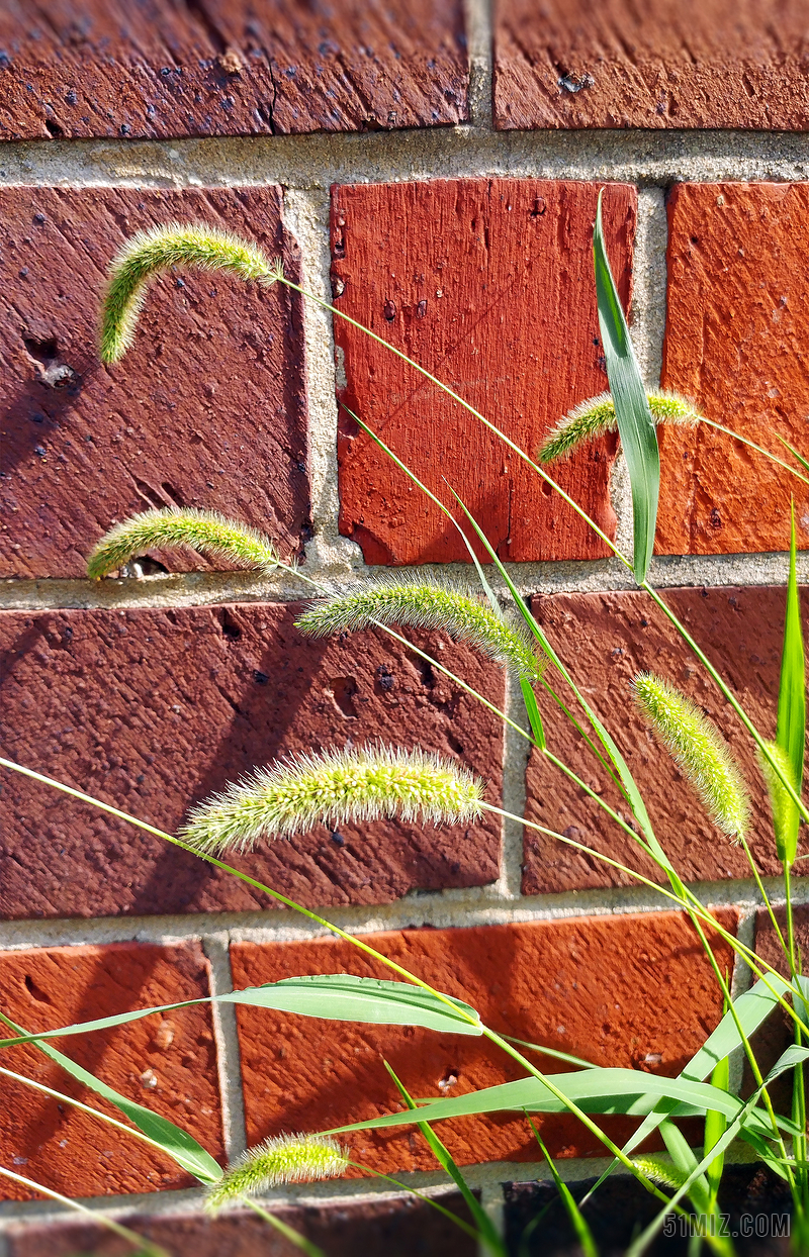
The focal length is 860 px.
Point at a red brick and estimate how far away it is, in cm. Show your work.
Position in the image: (514, 994)
Endpoints: (246, 1073), (728, 964)
Size in pixels = √((728 − 246)² + (1073 − 964)²) = 494 px
Real size ≈ 14.9 cm
Depth = focal length × real size ÷ size in pixels = 860 × 14.9 ÷ 494 = 25.9 cm
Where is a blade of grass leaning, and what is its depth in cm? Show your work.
Position in the image: (627, 405)
Endpoints: (601, 194), (645, 575)
Size in pixels = √((645 − 601)² + (575 − 194)²) = 384 px
Real size ≈ 8.2 cm
Depth = focal length × real size ÷ size in pixels = 860 × 8.2 ÷ 384 = 18.4 cm
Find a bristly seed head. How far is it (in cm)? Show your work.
Position in the image: (334, 796)
Endpoints: (188, 820), (479, 778)
Size in pixels = √((479 − 188)² + (820 − 778)²) = 294 px
Real size ≈ 6.5 cm
Depth = focal length × real size ÷ size in pixels = 860 × 6.5 ÷ 294 = 19.0 cm
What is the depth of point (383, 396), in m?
0.233
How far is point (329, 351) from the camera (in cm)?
23.2
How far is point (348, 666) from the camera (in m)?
0.244
